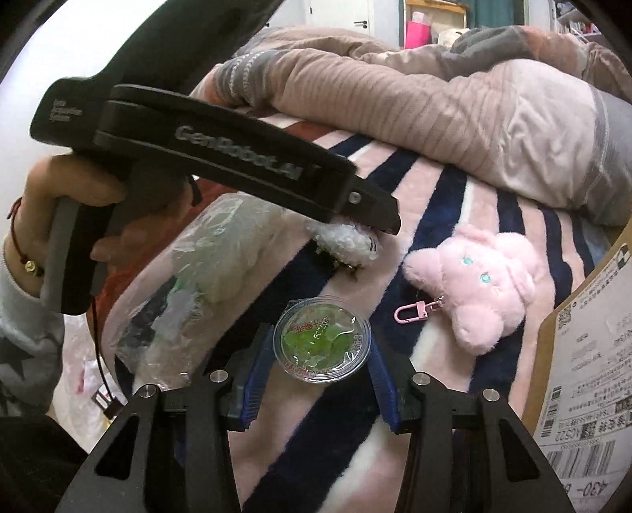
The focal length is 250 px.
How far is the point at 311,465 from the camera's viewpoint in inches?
3.47

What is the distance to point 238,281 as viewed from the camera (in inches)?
5.78

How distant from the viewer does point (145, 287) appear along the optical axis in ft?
0.53

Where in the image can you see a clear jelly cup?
[322,339]

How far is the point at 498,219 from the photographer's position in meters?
0.19

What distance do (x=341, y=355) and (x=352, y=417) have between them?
4.0cm

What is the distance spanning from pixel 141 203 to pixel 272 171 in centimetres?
6.6

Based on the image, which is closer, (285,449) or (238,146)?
(238,146)

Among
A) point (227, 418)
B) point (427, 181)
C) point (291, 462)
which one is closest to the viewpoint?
point (227, 418)

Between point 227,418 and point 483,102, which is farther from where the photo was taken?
point 483,102

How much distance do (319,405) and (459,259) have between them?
0.365ft

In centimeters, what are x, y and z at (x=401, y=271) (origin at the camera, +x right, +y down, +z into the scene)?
(5.9, 1.0, 16.2)

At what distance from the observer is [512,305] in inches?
3.93

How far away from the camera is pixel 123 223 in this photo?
0.282ft

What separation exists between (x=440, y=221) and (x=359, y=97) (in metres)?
0.20

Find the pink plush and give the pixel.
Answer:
(477, 284)

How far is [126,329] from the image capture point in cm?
13.9

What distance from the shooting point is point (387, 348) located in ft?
0.31

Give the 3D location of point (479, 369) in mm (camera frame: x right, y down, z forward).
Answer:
(96, 64, 109)
